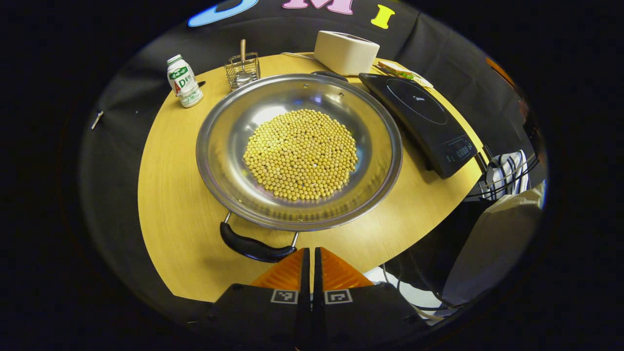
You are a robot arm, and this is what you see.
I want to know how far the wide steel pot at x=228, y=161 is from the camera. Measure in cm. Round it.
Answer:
19 cm.
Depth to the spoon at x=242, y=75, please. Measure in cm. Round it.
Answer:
26 cm.
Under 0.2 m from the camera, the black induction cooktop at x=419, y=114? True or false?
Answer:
False.
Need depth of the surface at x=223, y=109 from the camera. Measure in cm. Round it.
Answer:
19 cm.
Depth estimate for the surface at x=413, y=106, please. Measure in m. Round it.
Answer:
0.27 m.
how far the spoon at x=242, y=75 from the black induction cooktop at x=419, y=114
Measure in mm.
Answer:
414 mm.
